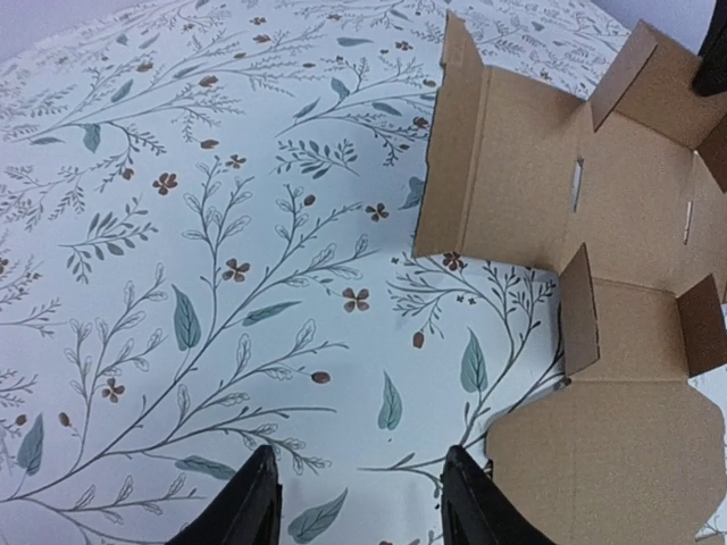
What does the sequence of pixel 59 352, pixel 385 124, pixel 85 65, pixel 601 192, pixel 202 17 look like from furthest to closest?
pixel 202 17, pixel 85 65, pixel 385 124, pixel 601 192, pixel 59 352

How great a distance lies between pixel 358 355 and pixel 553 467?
111 millimetres

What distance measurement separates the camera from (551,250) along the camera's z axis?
194mm

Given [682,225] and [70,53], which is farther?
[70,53]

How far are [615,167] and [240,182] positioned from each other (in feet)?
0.718

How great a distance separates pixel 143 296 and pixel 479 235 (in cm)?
17.5

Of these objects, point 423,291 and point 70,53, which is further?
point 70,53

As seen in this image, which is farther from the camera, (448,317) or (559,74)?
(559,74)

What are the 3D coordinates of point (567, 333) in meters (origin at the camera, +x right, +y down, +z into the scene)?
(0.106, 0.034, 0.177)

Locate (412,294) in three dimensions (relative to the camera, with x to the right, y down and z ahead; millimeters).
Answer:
(26, 14, 193)

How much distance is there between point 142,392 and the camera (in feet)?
0.510

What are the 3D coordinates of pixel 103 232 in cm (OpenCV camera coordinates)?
(-15.0, -2.0, 19.2)

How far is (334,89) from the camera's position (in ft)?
0.874

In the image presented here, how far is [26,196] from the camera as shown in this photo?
0.650 ft

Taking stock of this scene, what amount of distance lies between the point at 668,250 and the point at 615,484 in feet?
0.490

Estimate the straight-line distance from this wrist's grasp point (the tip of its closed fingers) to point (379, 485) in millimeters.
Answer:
70

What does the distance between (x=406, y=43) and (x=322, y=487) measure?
0.344 meters

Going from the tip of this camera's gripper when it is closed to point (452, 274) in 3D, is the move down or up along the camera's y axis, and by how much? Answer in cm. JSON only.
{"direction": "up", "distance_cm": 4.9}

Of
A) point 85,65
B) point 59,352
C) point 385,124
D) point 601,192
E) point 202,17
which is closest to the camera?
point 59,352

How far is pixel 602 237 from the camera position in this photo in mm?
194

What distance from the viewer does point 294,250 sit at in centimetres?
19.9

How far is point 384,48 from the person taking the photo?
30.3 cm

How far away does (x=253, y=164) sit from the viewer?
0.737 ft

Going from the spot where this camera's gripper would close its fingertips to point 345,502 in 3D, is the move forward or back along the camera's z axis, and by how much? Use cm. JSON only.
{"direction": "forward", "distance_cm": 5.1}

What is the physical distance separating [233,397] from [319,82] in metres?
0.228

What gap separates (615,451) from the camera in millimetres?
158

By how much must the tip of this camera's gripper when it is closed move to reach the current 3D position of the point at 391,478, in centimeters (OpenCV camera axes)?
(1.3, 3.9, 5.8)
